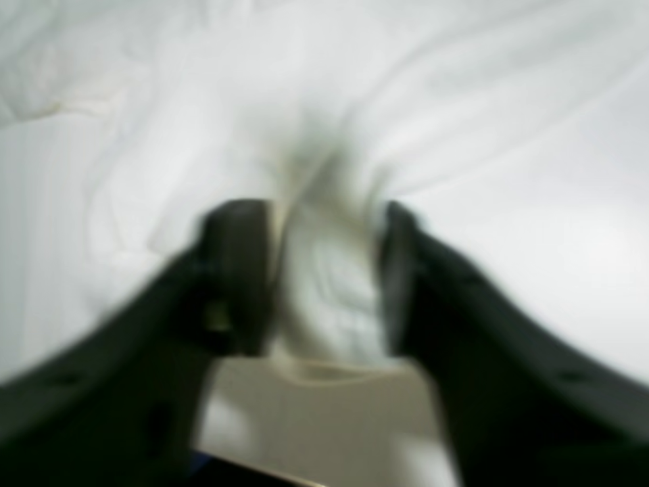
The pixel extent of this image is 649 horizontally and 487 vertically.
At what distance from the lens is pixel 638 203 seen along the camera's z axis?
0.12m

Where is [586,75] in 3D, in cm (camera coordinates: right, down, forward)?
(8.8, -5.6, 12.4)

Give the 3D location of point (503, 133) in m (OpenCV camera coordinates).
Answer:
(0.064, -0.039, 0.132)

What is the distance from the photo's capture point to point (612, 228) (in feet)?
0.39

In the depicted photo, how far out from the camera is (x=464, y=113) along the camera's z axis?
13.6 cm

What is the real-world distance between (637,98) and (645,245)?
0.05 m

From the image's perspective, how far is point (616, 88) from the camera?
12.1cm

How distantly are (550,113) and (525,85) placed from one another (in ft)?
0.04

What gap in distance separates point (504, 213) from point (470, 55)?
59 mm

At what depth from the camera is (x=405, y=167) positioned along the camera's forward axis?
5.49 inches

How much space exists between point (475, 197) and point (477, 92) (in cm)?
3.8

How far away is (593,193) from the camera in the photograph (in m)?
0.12

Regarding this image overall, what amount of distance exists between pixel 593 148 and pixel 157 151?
188 millimetres

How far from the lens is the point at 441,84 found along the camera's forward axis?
13.8 cm

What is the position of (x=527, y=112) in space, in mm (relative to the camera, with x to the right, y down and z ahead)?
(71, -46, 130)

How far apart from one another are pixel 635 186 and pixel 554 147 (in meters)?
0.03

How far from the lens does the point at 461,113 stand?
0.445 ft

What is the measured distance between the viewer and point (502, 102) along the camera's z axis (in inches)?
5.22
